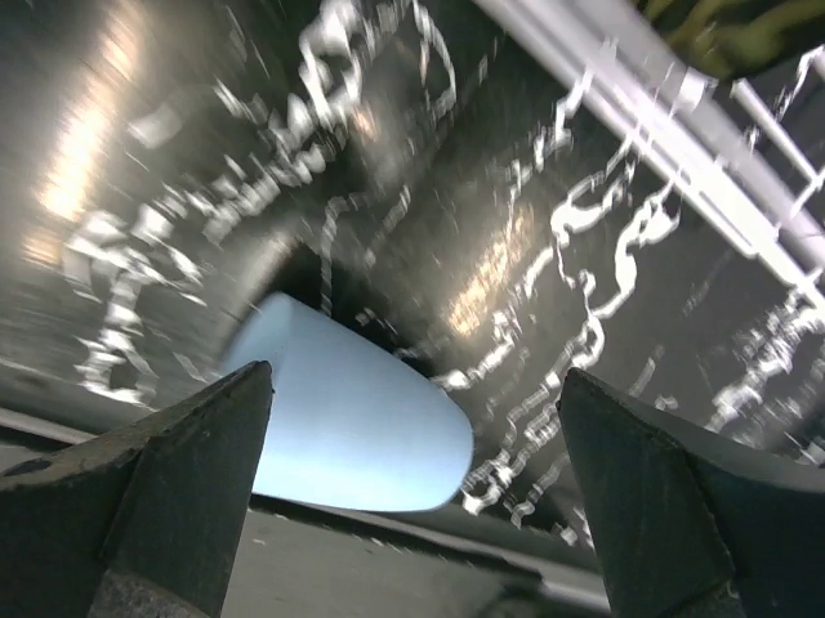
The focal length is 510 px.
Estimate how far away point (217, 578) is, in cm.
11.0
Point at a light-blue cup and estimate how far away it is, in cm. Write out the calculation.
Position in the image: (365, 437)
Endpoints: (297, 500), (382, 350)
Apparent size = √((382 - 297)² + (500 - 350)²) = 172 px
Actual size ≈ 6.8 cm
Depth = focal length × actual size / apparent size = 510 × 6.8 / 172 = 20.2 cm
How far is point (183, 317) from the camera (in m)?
0.227
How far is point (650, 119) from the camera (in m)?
0.229
